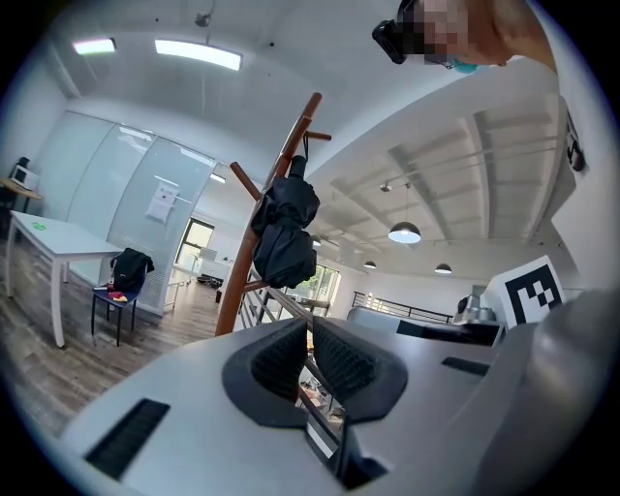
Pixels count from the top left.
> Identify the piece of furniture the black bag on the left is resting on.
It is resting on a chair.
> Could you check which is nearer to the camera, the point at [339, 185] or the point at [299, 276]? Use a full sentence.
Of the two, the point at [339, 185] and the point at [299, 276], the one nearest the camera is the point at [299, 276].
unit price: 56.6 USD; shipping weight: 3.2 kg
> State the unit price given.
The unit price is 56.6 USD.
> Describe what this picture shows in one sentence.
A wide-angle view from a gripper shows a bright office-like room with a wooden coat stand, a white table, frosted glass panels and part of a person at the top right.
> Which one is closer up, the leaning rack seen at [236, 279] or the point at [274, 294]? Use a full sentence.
In the depth comparison of the leaning rack seen at [236, 279] and the point at [274, 294], the closer one is the leaning rack seen at [236, 279].
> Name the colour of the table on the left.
The table is white.
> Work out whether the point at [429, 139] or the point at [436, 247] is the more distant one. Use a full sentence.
Checking the point at [429, 139] against the point at [436, 247], the farther from the camera turns out to be the point at [436, 247].
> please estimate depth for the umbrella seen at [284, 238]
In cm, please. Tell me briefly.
The depth of the umbrella seen at [284, 238] is 21 cm.
